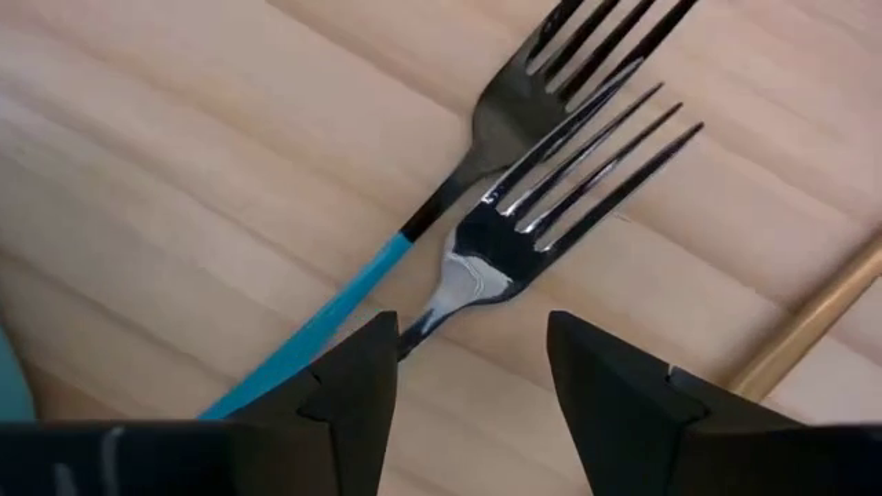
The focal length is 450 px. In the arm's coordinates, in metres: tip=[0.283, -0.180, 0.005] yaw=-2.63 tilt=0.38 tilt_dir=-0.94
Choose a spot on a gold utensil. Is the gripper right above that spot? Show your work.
Gold utensil: pixel (815, 324)
Spot straight below the gripper: (478, 320)
Error right in the image ≈ 0.089 m
Error up in the image ≈ -0.001 m
Image right, in the arm's axes = (cos(yaw), sin(yaw)) = (cos(-2.63), sin(-2.63)) = (-0.872, -0.490)
Image up, in the arm's axes = (-sin(yaw), cos(yaw)) = (0.490, -0.872)
Move = error right × image right + error up × image up = 0.089 × (-0.872, -0.490) + (-0.001) × (0.490, -0.872) = (-0.078, -0.043) m
New position = tip + move = (0.283, -0.180) + (-0.078, -0.043) = (0.205, -0.223) m
Length of the move = √((-0.078)² + (-0.043)²) = 0.089 m
Lined up (within 0.02 m)? 0.089 ≥ 0.02, so no
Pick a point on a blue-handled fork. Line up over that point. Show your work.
Blue-handled fork: pixel (409, 237)
Spot straight below the gripper: (478, 320)
Error right in the image ≈ -0.018 m
Error up in the image ≈ 0.023 m
Image right, in the arm's axes = (cos(yaw), sin(yaw)) = (cos(-2.63), sin(-2.63)) = (-0.872, -0.490)
Image up, in the arm's axes = (-sin(yaw), cos(yaw)) = (0.490, -0.872)
Move = error right × image right + error up × image up = -0.018 × (-0.872, -0.490) + 0.023 × (0.490, -0.872) = (0.027, -0.011) m
New position = tip + move = (0.283, -0.180) + (0.027, -0.011) = (0.310, -0.191) m
Length of the move = √(0.027² + (-0.011)²) = 0.029 m
Lined up to begin with (within 0.02 m)? 0.029 ≥ 0.02, so no
